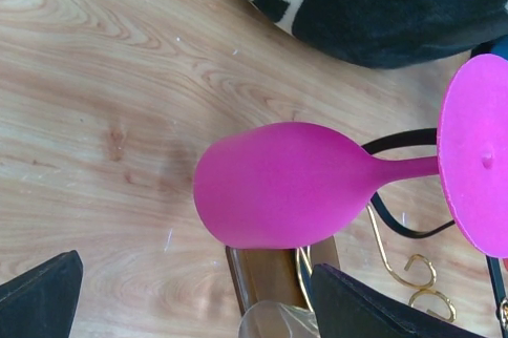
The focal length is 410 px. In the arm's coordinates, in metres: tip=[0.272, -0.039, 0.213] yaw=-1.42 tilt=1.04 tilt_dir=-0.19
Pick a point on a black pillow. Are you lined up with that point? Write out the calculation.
Black pillow: at (369, 12)
Spot straight below the gripper: (70, 252)
Offset right in the picture ≈ 0.191 m
Offset up in the picture ≈ 0.191 m
Picture right, in the arm's axes = (cos(yaw), sin(yaw)) = (cos(-1.42), sin(-1.42)) = (0.150, -0.989)
Picture up, in the arm's axes = (-sin(yaw), cos(yaw)) = (0.989, 0.150)
Move = offset right × picture right + offset up × picture up = 0.191 × (0.150, -0.989) + 0.191 × (0.989, 0.150) = (0.218, -0.160) m
New position = tip + move = (0.272, -0.039) + (0.218, -0.160) = (0.490, -0.199) m
Distance to move = √(0.218² + (-0.160)²) = 0.270 m
Lined up (within 0.02 m)? 0.270 ≥ 0.02, so no
